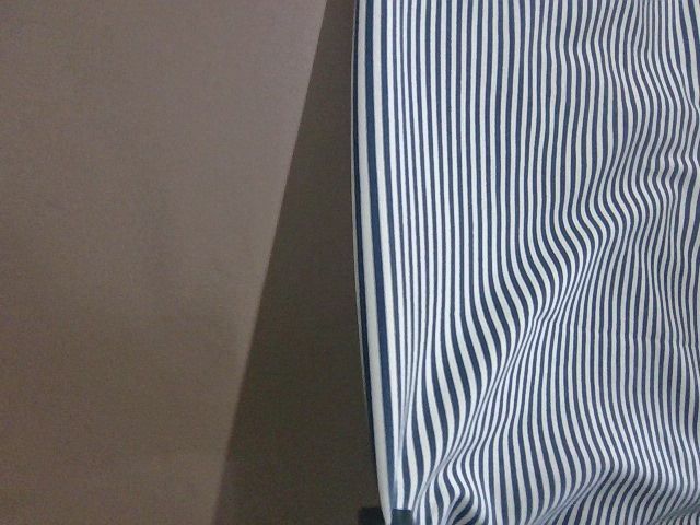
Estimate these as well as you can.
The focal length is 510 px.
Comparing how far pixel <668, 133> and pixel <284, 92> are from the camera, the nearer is pixel <284, 92>.
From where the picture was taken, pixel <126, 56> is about 7.6 inches away.
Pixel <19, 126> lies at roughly 7.0 inches from the camera.
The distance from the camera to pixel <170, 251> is 7.6 inches.
